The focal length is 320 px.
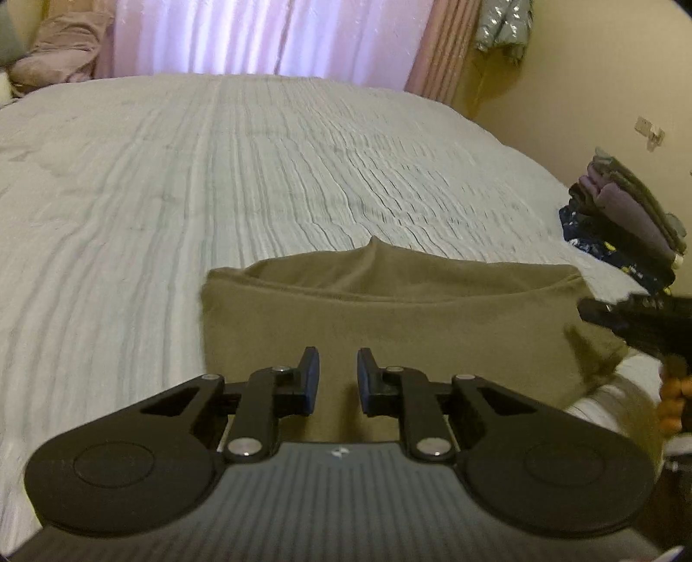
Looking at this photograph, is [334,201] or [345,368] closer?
[345,368]

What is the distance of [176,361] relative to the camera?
191 millimetres

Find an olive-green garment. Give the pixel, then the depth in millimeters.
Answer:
[389,320], 232 millimeters

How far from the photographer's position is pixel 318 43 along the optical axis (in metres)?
1.312

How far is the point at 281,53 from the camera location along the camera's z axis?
1290mm

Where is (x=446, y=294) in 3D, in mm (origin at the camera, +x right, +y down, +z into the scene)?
(94, 9, 283)

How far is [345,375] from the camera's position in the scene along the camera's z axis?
18.9 cm

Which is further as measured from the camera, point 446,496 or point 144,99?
point 144,99

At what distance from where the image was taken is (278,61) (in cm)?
131.3

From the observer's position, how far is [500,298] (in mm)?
293

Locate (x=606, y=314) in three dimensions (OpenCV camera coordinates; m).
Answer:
(0.231, 0.027, 0.214)

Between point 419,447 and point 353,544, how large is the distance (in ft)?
0.092

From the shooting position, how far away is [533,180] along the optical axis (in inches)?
29.71

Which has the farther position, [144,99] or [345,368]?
[144,99]

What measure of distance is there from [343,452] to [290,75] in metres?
1.739

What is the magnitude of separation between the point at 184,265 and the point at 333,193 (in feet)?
0.763

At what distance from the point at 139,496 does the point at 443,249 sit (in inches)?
15.15

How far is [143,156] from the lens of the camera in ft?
1.320

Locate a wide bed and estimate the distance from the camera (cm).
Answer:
[260,173], 42.6 cm
